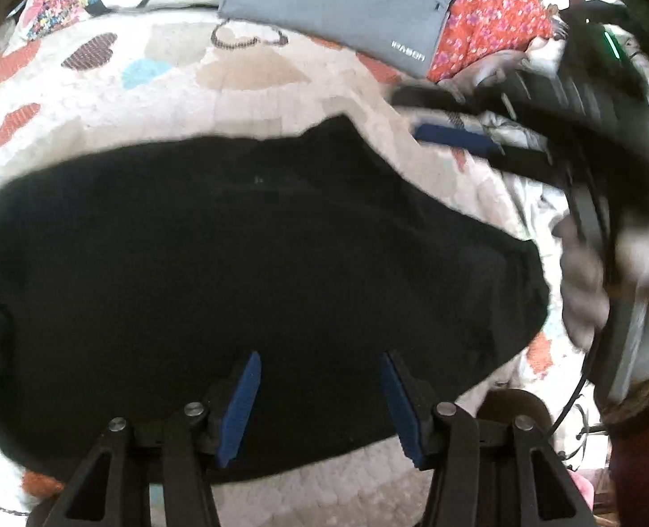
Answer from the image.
The point at (185, 272) and the point at (453, 391): which one is nearer to the camera? -> the point at (185, 272)
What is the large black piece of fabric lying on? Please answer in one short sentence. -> The black fabric is lying on a light-coloured patterned bedspread.
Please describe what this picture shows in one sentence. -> The picture shows a black piece of fabric spread over a patterned bedspread, with black gripper jaws with blue tips in the foreground, another gripper device held at the right, and a grey case in the background.
which of the point at (249, 267) and the heart-patterned bedspread at (241, 89) does the camera see from farther away -> the heart-patterned bedspread
How far away does the point at (161, 223) sit from the point where this was shot in cm? -> 12.8 centimetres
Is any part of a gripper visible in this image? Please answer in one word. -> Yes
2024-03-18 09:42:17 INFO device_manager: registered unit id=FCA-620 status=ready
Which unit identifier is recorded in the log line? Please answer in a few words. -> FCA-620
